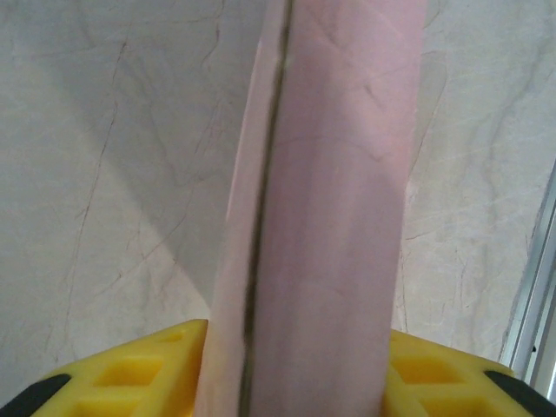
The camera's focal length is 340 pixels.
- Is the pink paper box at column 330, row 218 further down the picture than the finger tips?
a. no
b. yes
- a. no
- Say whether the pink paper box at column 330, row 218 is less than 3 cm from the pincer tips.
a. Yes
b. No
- b. No
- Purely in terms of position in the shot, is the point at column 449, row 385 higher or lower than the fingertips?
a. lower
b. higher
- a. lower
